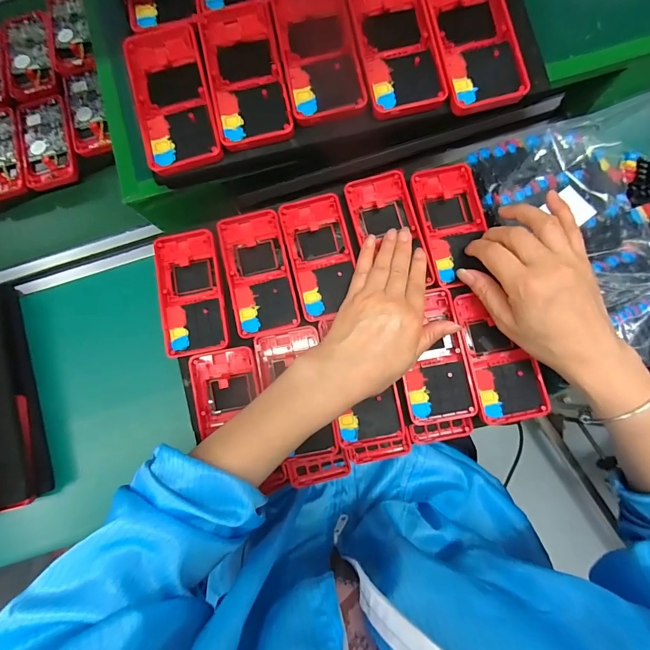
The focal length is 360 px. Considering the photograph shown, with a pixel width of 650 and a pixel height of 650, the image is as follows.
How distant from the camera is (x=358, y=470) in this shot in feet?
1.405

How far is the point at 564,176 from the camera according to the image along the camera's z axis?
394 millimetres

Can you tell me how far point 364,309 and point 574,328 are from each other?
6.44 inches

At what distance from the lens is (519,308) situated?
0.295 metres

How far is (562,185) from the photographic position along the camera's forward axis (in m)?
0.394

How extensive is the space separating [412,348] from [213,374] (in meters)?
0.192

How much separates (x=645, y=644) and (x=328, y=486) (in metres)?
0.273

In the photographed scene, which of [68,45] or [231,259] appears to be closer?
[231,259]

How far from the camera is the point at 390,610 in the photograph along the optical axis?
0.210 meters

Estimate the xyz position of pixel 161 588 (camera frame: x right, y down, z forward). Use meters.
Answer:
(-0.112, 0.180, 0.245)

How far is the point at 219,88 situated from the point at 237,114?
0.089ft

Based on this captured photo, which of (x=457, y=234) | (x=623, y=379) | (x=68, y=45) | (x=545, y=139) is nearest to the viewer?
(x=623, y=379)

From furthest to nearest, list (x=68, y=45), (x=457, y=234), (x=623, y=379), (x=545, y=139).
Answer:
(x=68, y=45)
(x=545, y=139)
(x=457, y=234)
(x=623, y=379)

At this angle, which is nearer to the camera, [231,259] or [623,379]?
[623,379]

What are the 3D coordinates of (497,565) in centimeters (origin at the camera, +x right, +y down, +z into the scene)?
(14.4, 20.1, 29.9)

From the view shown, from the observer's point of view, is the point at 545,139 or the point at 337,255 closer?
the point at 337,255

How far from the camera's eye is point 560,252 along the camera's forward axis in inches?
11.41

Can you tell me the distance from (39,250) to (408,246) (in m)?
0.618

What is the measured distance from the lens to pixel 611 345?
0.282 m

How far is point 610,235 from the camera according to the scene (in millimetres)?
386

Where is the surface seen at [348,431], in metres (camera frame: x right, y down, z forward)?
(0.022, 0.099, 0.333)

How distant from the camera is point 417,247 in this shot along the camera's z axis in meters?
0.353

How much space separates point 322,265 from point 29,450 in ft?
1.268
